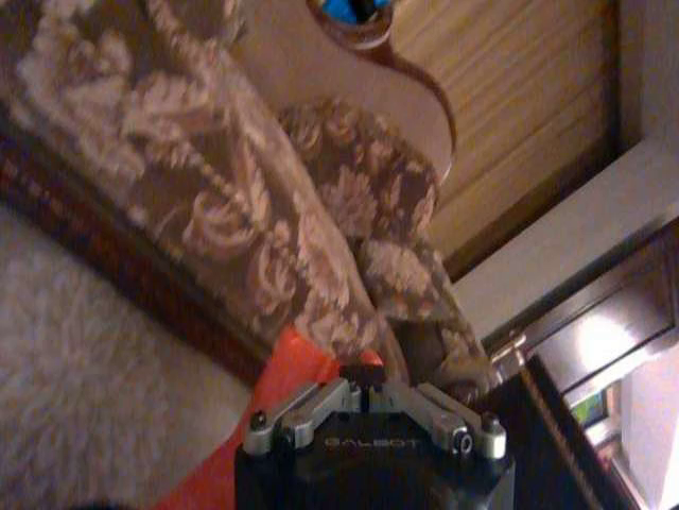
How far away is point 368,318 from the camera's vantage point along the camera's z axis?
42.64 inches

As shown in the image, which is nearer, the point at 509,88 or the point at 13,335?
the point at 13,335

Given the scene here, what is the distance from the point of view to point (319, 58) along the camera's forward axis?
4.823 feet

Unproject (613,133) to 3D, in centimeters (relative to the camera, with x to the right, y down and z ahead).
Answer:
(224.8, -78.5, 286.1)

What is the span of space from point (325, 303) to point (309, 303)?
0.156 feet

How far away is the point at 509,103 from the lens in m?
2.52

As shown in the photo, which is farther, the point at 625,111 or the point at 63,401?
the point at 625,111

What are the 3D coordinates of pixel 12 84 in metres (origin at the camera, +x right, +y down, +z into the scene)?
(-0.494, -0.194, 0.510)

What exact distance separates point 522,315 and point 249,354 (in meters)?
2.00

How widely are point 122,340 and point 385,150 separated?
1110 millimetres

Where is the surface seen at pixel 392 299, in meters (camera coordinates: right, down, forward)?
(0.185, 0.118, 1.349)

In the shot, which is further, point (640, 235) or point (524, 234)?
point (524, 234)

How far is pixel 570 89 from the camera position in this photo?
257.6cm

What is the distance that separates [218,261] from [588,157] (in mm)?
3255

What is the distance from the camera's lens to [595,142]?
2.86 m

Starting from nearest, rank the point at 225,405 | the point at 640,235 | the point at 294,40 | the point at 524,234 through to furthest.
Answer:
the point at 225,405, the point at 294,40, the point at 640,235, the point at 524,234

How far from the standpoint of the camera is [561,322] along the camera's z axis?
2.28 m

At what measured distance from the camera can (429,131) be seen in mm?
1792

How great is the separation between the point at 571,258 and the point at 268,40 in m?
2.19

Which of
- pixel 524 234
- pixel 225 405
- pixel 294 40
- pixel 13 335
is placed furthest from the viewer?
pixel 524 234

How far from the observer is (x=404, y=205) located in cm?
164.2

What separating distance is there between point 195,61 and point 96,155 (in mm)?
229

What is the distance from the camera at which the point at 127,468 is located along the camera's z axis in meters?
0.74
